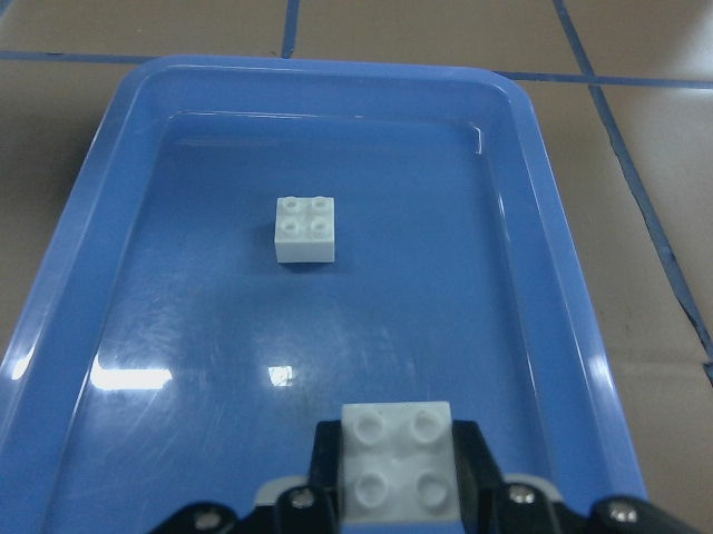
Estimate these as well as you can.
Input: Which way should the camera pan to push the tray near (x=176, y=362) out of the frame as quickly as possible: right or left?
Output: right
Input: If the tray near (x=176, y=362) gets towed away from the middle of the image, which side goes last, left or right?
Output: right
